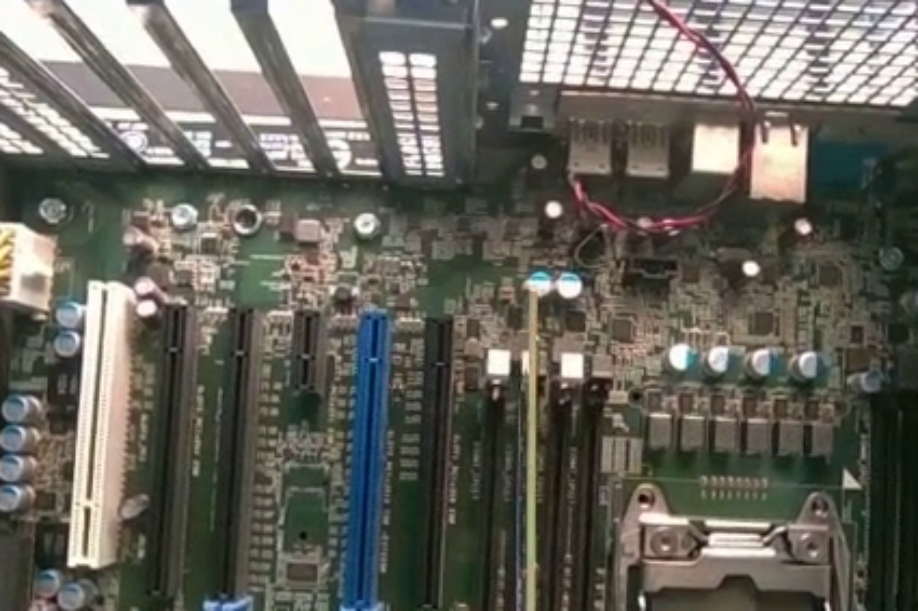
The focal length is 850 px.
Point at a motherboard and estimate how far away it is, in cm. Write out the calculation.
Pixel: (376, 467)
Endpoints: (34, 543), (869, 502)
Span in the image = √((869 - 34)² + (543 - 502)²) = 836 px
Physical span ≈ 26.5 cm
Depth = focal length · physical span / span in the image = 850 · 26.5 / 836 = 26.9 cm
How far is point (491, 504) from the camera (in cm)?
26.8
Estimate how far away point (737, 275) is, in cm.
27.7
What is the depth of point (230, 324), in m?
0.266
